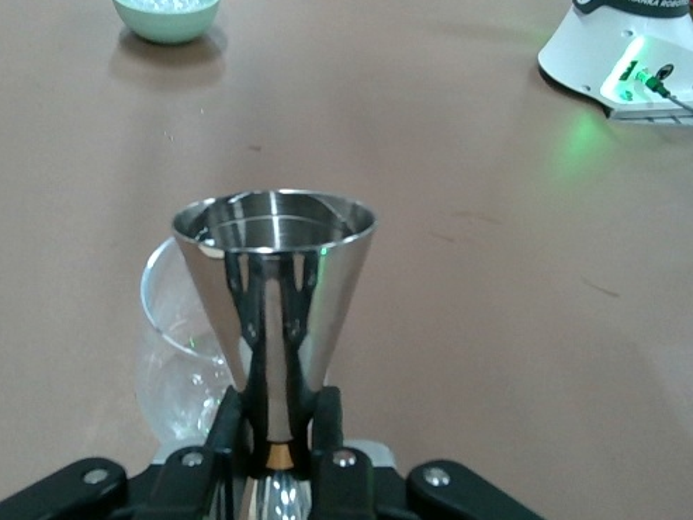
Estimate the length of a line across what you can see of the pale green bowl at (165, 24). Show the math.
Actual span ≈ 12.1 cm
Edges: (113, 4), (218, 4)
Span in pixels = 218 - 113 = 105 px
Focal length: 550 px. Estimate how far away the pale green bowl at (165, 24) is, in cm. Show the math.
Distance = focal length · actual span / span in pixels = 550 · 12.1 / 105 = 63.4 cm
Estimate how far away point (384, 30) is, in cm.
78.5
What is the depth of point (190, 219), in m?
0.127
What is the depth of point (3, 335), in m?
0.375
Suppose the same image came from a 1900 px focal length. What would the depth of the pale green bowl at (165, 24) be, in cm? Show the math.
Distance = focal length · actual span / span in pixels = 1900 · 12.1 / 105 = 219.0 cm
